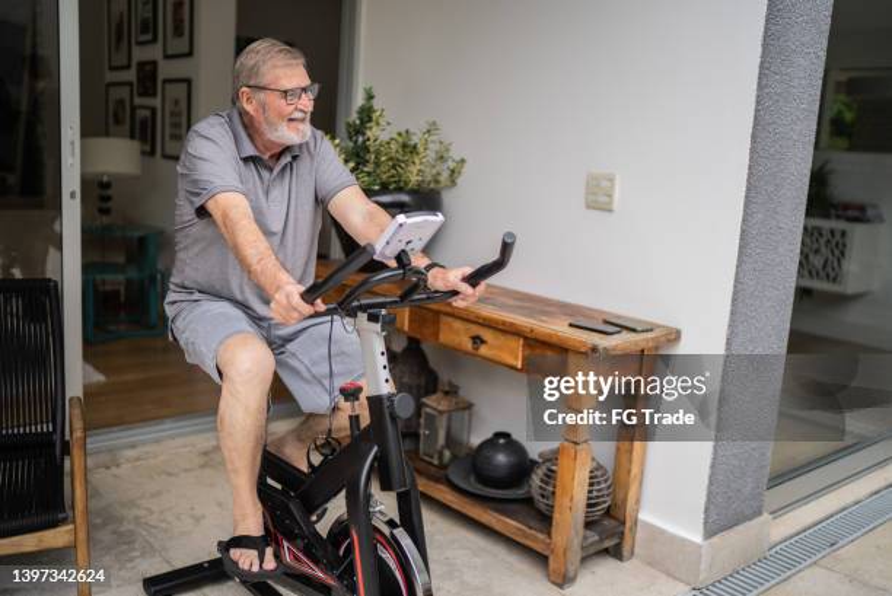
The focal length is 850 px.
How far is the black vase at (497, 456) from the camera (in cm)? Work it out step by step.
Edge pixels: (471, 460), (531, 460)
True span ≈ 20.4 cm
Span in the image = 531 − 471 = 60 px
Distance = focal length × true span / span in the image = 850 × 20.4 / 60 = 289.0 cm
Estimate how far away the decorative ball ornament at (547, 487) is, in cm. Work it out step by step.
Edge pixels: (529, 485), (612, 485)
True span ≈ 26.6 cm
Span in the image = 612 − 529 = 83 px
Distance = focal length × true span / span in the image = 850 × 26.6 / 83 = 272.4 cm
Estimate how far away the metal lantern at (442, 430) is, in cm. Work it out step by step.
Edge pixels: (448, 382), (443, 468)
True span ≈ 31.8 cm
Span in the image = √((448 − 443)² + (468 − 382)²) = 86 px
Distance = focal length × true span / span in the image = 850 × 31.8 / 86 = 314.3 cm
